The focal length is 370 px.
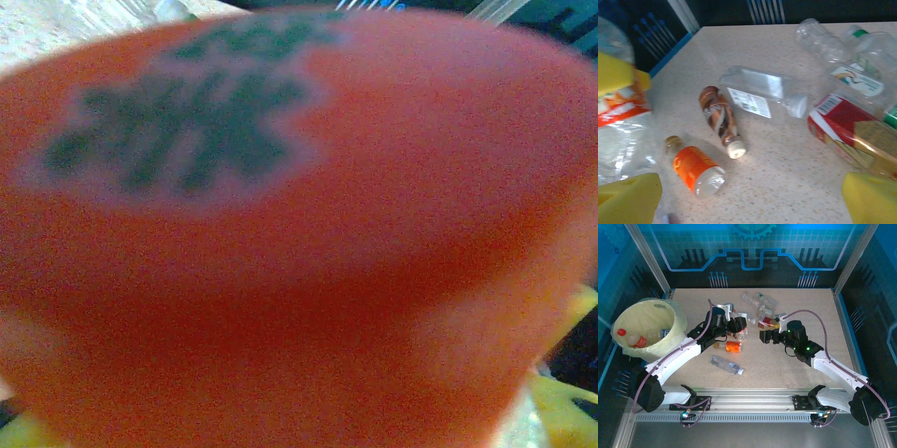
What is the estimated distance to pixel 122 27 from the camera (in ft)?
1.003

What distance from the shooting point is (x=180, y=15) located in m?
0.368

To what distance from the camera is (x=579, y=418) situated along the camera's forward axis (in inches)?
2.21

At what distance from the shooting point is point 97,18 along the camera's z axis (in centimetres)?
29.7

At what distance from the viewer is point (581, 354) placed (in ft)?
0.687

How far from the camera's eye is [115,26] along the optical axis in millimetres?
303

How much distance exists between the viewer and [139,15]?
1.024 ft
